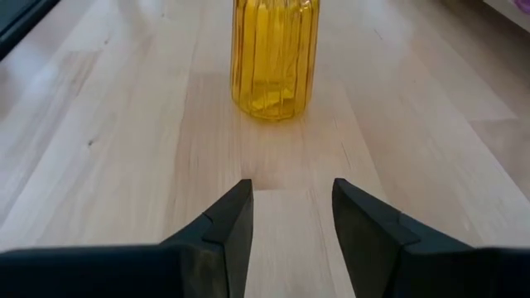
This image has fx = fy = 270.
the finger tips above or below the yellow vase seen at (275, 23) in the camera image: Below.
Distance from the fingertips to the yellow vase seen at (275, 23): 117 mm.
